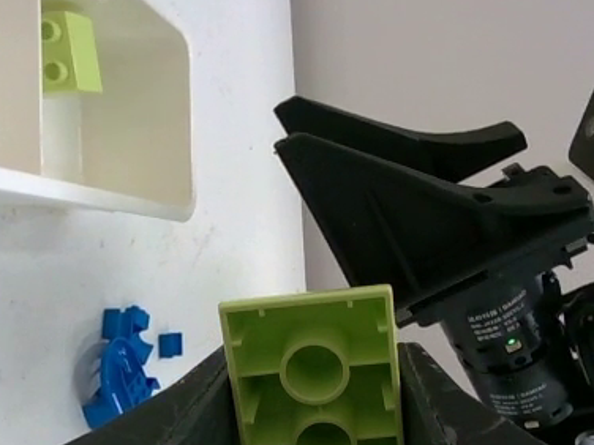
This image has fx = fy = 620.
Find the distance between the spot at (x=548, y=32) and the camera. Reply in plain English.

718 mm from the camera.

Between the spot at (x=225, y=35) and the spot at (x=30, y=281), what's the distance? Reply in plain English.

Roughly 318 mm in a straight line.

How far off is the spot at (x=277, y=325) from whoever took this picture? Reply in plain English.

I'd estimate 121 mm.

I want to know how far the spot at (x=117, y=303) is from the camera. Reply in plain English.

The depth is 361 mm.

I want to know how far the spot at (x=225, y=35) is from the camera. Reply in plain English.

545 mm from the camera.

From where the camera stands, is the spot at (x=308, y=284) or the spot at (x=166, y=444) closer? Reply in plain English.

The spot at (x=166, y=444) is closest.

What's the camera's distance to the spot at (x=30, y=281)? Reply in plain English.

About 293 mm from the camera.

